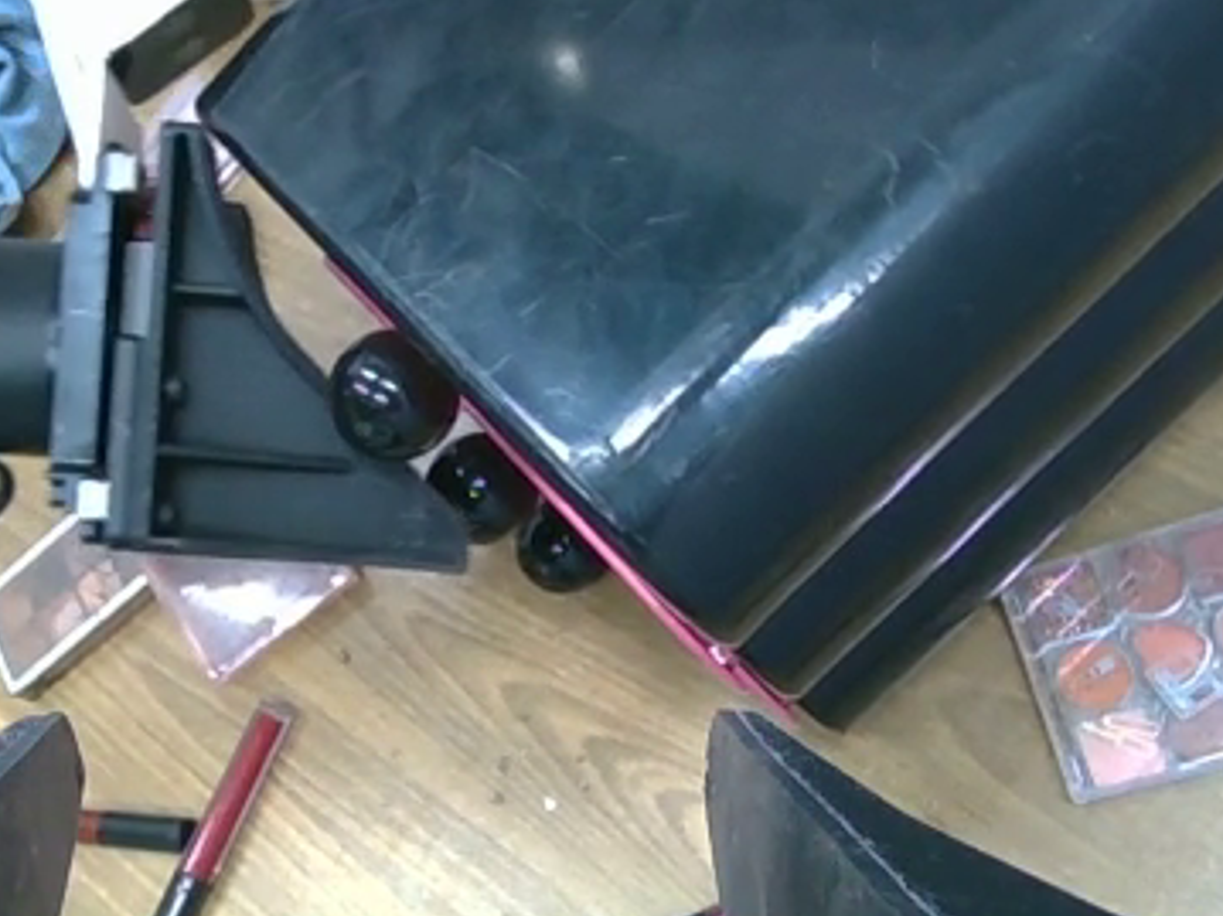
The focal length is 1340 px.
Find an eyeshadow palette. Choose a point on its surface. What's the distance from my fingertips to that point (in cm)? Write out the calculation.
Where the fingertips would meet: pixel (387, 743), depth ≈ 14.9 cm
Eyeshadow palette: pixel (1170, 645), depth ≈ 35.6 cm
Forward = object depth - fingertip depth = 35.6 - 14.9 = 20.7 cm
Right of the fingertips ≈ 20.1 cm
Down from the fingertips ≈ 0.2 cm
Straight-line distance = √(forward² + right² + down²) = √(20.7² + 20.1² + 0.2²) = 28.9 cm
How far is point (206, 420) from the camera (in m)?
0.32
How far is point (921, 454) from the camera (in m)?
0.25
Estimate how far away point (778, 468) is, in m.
0.24
